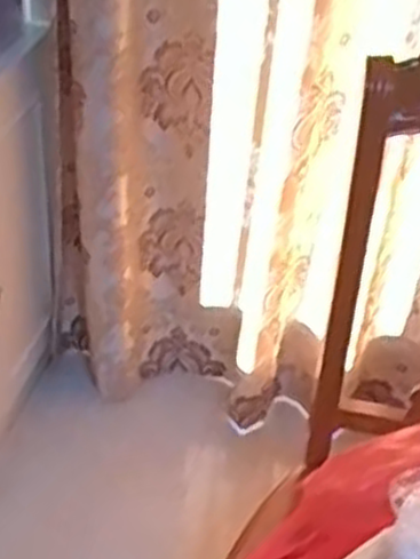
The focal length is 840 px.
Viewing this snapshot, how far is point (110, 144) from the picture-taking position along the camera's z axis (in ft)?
5.286

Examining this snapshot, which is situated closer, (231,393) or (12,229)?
(12,229)

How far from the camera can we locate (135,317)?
1854 mm

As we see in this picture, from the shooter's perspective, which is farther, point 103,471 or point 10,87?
point 103,471

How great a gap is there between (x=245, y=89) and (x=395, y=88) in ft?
1.887

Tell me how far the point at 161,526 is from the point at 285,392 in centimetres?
47.3

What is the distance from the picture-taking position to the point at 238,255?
1822 millimetres

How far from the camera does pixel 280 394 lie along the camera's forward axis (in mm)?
1962

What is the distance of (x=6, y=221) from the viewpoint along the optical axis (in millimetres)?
1633

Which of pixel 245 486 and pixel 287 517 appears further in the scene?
pixel 245 486

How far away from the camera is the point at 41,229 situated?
1.783 metres

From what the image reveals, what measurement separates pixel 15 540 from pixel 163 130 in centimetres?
85.3

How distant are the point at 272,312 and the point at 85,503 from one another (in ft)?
1.794

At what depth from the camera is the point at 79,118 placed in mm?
1581

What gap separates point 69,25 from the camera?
149.9 centimetres

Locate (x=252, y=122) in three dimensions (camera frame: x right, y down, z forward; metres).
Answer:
(0.075, -0.285, 1.627)

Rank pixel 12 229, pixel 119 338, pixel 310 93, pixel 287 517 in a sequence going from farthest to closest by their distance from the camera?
1. pixel 119 338
2. pixel 12 229
3. pixel 310 93
4. pixel 287 517

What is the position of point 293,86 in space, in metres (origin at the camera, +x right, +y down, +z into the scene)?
(0.132, -0.311, 1.452)

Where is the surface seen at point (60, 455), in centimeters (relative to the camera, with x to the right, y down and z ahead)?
(-32.9, 38.7, 181.1)

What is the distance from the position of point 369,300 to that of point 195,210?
397 millimetres

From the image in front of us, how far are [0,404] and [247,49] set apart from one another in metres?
0.819

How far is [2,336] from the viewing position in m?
1.636

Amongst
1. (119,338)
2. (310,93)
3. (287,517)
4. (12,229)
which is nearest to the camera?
(287,517)
